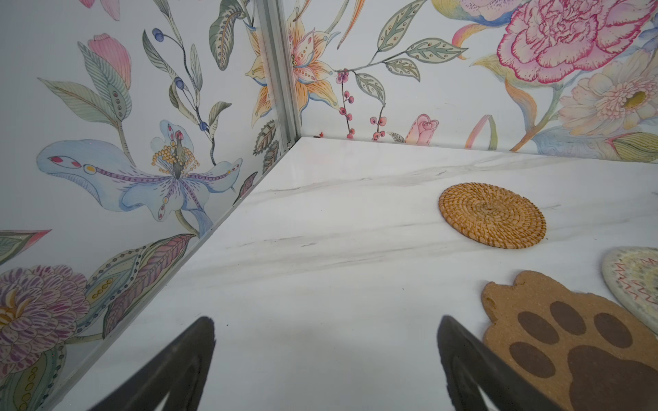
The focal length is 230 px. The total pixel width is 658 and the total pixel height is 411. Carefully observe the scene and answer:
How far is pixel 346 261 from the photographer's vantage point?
0.239 meters

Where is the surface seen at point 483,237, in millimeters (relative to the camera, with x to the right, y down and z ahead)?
(167, 37, 243)

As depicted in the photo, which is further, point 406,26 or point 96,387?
point 406,26

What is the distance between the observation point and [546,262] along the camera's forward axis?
0.220 m

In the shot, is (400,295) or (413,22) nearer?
(400,295)

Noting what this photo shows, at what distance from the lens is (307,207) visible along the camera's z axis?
1.020ft

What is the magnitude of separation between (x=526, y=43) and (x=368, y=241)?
0.368 m

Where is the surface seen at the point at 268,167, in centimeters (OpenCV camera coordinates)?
(-12.4, -6.5, 50.2)

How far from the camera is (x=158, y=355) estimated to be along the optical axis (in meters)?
0.072

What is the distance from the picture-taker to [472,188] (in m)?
0.305

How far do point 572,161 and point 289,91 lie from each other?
489mm

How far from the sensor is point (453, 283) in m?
0.211

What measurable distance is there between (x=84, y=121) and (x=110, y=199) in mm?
73

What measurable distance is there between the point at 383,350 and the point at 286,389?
0.244 feet

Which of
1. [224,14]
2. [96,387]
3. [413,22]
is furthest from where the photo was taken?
[413,22]

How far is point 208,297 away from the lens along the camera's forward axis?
219 millimetres

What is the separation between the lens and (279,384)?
163 mm
